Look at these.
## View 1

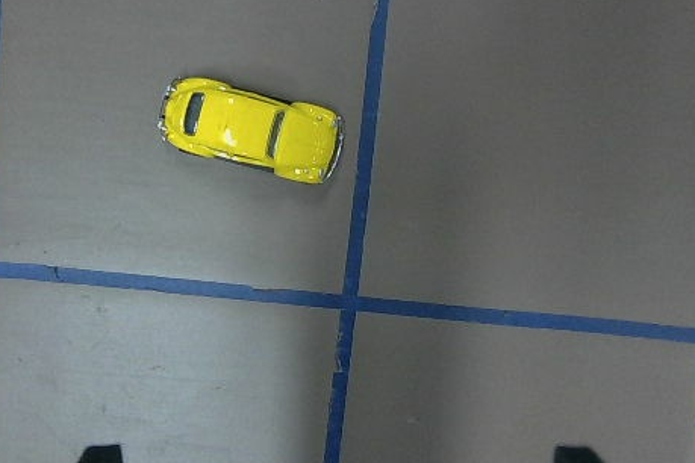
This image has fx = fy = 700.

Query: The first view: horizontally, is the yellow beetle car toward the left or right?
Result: Left.
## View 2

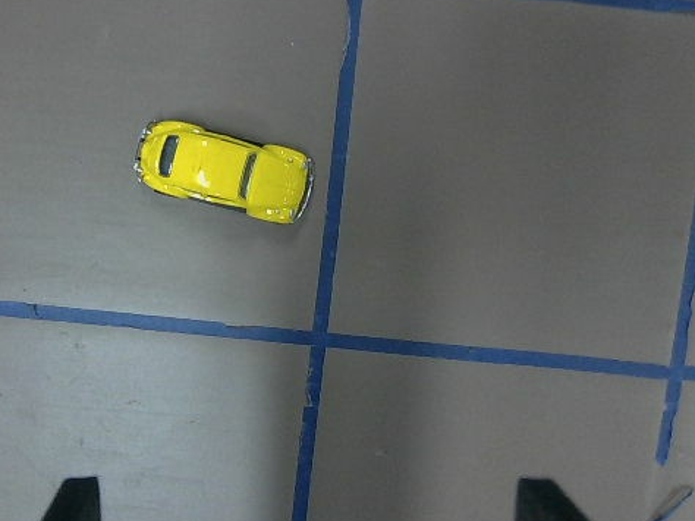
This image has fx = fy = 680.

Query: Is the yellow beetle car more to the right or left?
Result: Left.
